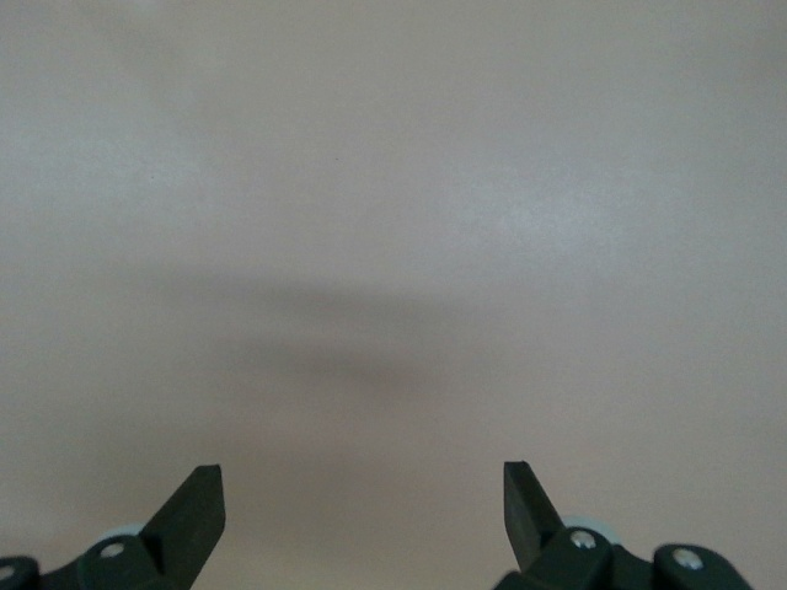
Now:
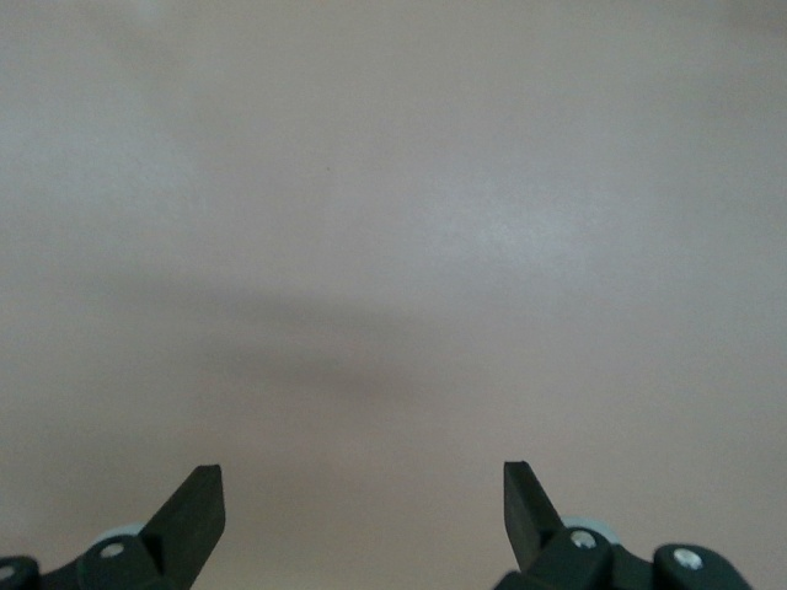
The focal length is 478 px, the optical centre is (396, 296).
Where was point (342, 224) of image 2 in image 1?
[353, 216]
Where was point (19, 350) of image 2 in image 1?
[36, 357]
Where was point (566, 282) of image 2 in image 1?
[596, 269]
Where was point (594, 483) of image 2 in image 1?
[632, 485]
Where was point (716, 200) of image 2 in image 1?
[764, 173]
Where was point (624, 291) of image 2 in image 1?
[660, 278]
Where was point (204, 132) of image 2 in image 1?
[208, 126]
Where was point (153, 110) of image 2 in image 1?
[155, 106]
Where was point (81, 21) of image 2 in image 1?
[80, 18]
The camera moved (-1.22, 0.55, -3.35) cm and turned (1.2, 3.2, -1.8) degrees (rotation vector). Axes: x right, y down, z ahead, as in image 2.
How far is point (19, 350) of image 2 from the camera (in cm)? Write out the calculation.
Same point in image 1: (36, 357)
Lens distortion: small
Without the rotation = (36, 357) rotated by (-1.2, -3.2, 1.8) degrees = (-11, 358)
Disparity in x = -11 - 19 = -30 px
Pixels from centre = -11 - 396 = -407 px
Depth = (focal length * move right - pixels from centre * move ahead) / disparity = (478 * (-1.22) - (-407) * (-3.35)) / (-30) = (-583.16 - 1363.45) / (-30) = -1946.61 / (-30) = 64.9 cm
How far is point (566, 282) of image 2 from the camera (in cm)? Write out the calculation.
Same point in image 1: (596, 269)
Lens distortion: small
Without the rotation = (596, 269) rotated by (-1.2, -3.2, 1.8) degrees = (566, 285)
Disparity in y = 285 - 282 = 3 px, too small to triangulate
Estimated depth: about 58.9 cm
